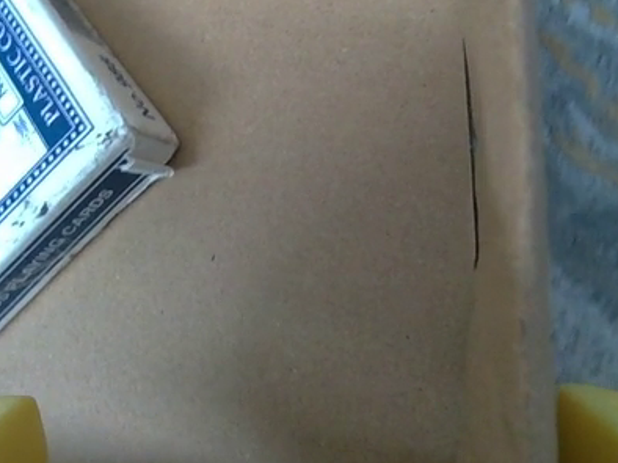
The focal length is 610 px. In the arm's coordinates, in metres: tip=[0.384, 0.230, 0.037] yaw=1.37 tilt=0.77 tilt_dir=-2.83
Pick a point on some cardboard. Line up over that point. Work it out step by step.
Cardboard: pixel (309, 385)
Where the gripper would land: (340, 403)
Offset right in the picture ≈ -0.006 m
Offset up in the picture ≈ 0.003 m
Picture right, in the arm's axes = (cos(yaw), sin(yaw)) = (cos(1.37), sin(1.37)) = (0.199, 0.980)
Picture up, in the arm's axes = (-sin(yaw), cos(yaw)) = (-0.980, 0.199)
Move = offset right × picture right + offset up × picture up = -0.006 × (0.199, 0.980) + 0.003 × (-0.980, 0.199) = (-0.004, -0.005) m
New position = tip + move = (0.384, 0.230) + (-0.004, -0.005) = (0.380, 0.225) m
Length of the move = √((-0.004)² + (-0.005)²) = 0.006 m
Lined up before the move (within 0.02 m)? 0.006 < 0.02, so yes
